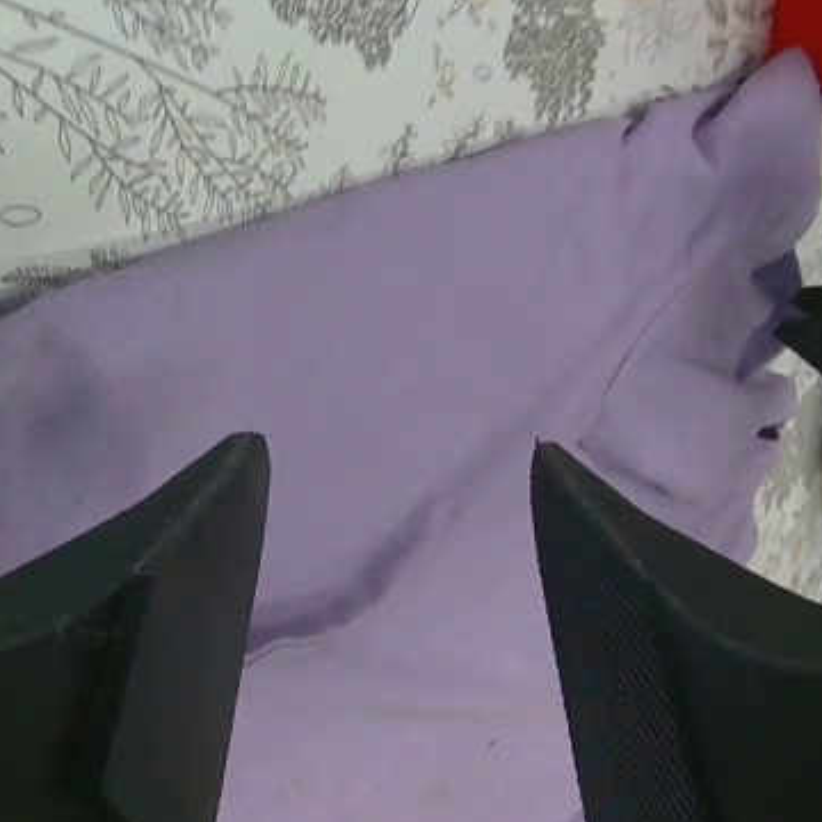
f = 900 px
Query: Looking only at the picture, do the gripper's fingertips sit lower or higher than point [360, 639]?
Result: higher
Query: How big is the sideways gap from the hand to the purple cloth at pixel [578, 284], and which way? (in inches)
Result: right by 2.6
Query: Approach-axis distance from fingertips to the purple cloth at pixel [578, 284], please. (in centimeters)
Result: 14.7
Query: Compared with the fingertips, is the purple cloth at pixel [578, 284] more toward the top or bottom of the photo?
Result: top
